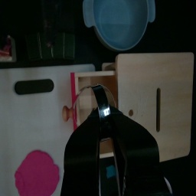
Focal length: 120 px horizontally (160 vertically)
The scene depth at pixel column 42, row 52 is 11 inches.
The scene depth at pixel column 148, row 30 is 14 inches.
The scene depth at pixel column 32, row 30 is 12 inches.
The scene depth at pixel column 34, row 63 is 12 inches.
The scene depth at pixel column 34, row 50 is 11 inches.
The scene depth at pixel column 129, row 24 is 13 inches.
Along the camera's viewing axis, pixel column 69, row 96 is 13 inches out.
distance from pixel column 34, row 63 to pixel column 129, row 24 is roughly 11 inches
